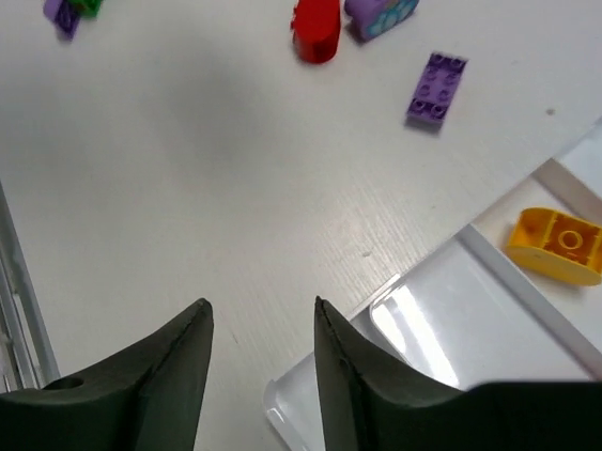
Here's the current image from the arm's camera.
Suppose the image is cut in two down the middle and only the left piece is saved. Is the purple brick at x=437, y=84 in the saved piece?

no

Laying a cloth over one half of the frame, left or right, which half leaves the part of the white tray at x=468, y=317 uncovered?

left

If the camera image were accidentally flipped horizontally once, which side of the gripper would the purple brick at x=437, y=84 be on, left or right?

left

